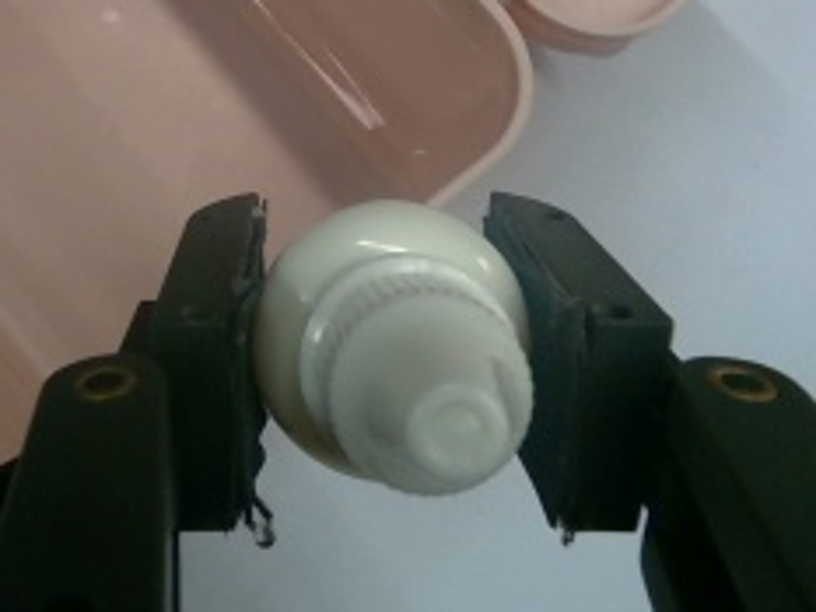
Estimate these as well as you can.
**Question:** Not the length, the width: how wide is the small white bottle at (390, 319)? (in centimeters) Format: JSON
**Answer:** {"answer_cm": 2.8}

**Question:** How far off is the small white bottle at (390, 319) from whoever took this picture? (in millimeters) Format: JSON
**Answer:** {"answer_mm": 74}

